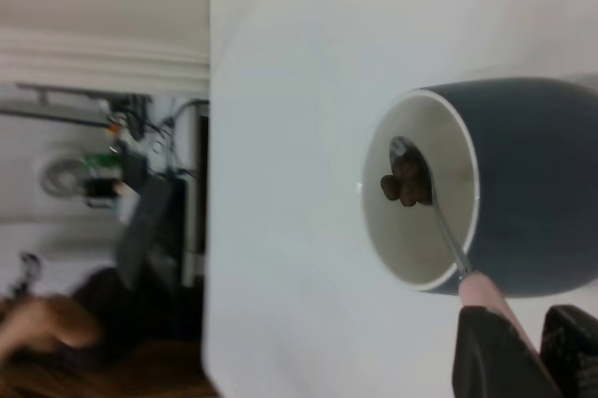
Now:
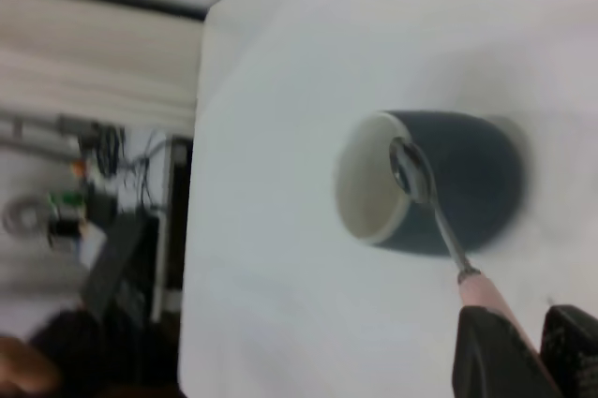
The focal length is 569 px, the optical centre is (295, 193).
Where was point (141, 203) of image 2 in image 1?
[169, 166]
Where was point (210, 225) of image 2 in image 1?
[230, 200]
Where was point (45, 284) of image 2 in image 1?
[88, 242]
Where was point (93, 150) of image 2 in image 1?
[122, 112]
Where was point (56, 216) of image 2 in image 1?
[94, 175]
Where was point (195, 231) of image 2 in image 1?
[216, 205]
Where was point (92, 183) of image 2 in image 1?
[124, 143]
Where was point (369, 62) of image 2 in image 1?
[403, 10]
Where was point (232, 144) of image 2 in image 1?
[249, 110]
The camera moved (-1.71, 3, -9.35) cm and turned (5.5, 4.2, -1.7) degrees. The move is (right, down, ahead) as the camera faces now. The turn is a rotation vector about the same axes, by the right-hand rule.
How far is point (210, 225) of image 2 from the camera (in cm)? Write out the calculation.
Same point in image 1: (230, 200)
Lens distortion: small
Corrected for the turn = (230, 200) rotated by (-5.5, -4.2, 1.7) degrees = (186, 253)
Disparity in y = 253 - 225 = 28 px
Pixels from centre = 253 - 193 = 60 px
Depth = (focal length * move down - pixels from centre * move ahead) / disparity = (569 * 3 - 60 * (-9.35)) / 28 = (1707 - (-561)) / 28 = 2268 / 28 = 81.0 cm
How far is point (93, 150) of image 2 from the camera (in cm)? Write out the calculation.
Same point in image 1: (122, 112)
Lens distortion: small
Corrected for the turn = (122, 112) rotated by (-5.5, -4.2, 1.7) degrees = (79, 160)
Disparity in x = 79 - 93 = -14 px
Pixels from centre = 79 - 295 = -216 px
Depth = (focal length * move right - pixels from centre * move ahead) / disparity = (569 * (-1.71) - (-216) * (-9.35)) / (-14) = (-972.99 - 2019.6) / (-14) = -2992.59 / (-14) = 213.8 cm
